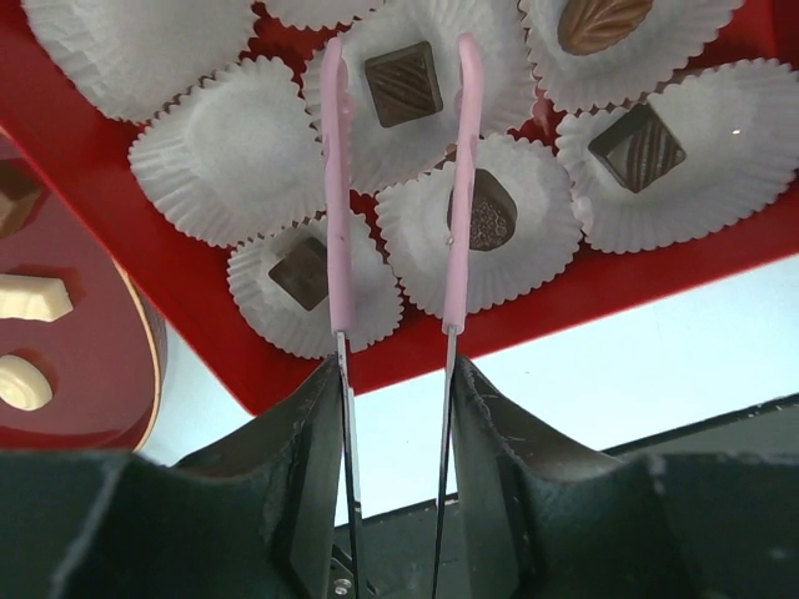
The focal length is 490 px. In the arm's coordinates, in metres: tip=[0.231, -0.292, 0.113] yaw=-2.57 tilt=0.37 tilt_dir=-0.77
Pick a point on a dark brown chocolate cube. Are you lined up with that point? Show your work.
Dark brown chocolate cube: at (403, 81)
Where the gripper would land: (415, 248)
Gap right in the image ≈ -0.004 m
Gap up in the image ≈ 0.071 m
Image right, in the arm's axes = (cos(yaw), sin(yaw)) = (cos(-2.57), sin(-2.57)) = (-0.841, -0.541)
Image up, in the arm's axes = (-sin(yaw), cos(yaw)) = (0.541, -0.841)
Move = gap right · image right + gap up · image up = -0.004 · (-0.841, -0.541) + 0.071 · (0.541, -0.841) = (0.042, -0.058) m
Target = tip + move = (0.231, -0.292) + (0.042, -0.058) = (0.273, -0.350) m
Length of the move = √(0.042² + (-0.058)²) = 0.072 m
Lined up (within 0.02 m)? 0.072 ≥ 0.02, so no
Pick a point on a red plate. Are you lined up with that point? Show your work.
Red plate: at (76, 149)
Where the gripper would land: (415, 248)
Gap right in the image ≈ -0.127 m
Gap up in the image ≈ 0.051 m
Image right, in the arm's axes = (cos(yaw), sin(yaw)) = (cos(-2.57), sin(-2.57)) = (-0.841, -0.541)
Image up, in the arm's axes = (-sin(yaw), cos(yaw)) = (0.541, -0.841)
Move = gap right · image right + gap up · image up = -0.127 · (-0.841, -0.541) + 0.051 · (0.541, -0.841) = (0.134, 0.026) m
Target = tip + move = (0.231, -0.292) + (0.134, 0.026) = (0.365, -0.266) m
Length of the move = √(0.134² + 0.026²) = 0.136 m
Lined up (within 0.02 m)? 0.136 ≥ 0.02, so no
